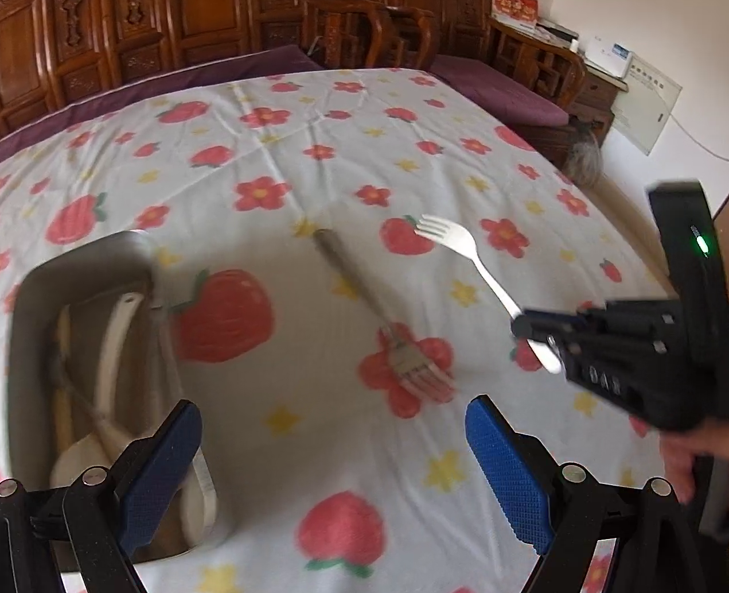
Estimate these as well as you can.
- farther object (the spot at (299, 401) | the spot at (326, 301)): The spot at (326, 301)
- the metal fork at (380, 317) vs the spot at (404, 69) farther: The spot at (404, 69)
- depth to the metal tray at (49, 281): 184 millimeters
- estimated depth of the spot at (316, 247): 286 millimeters
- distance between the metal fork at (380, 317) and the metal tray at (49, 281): 255 millimeters
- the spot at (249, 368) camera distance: 216 millimeters
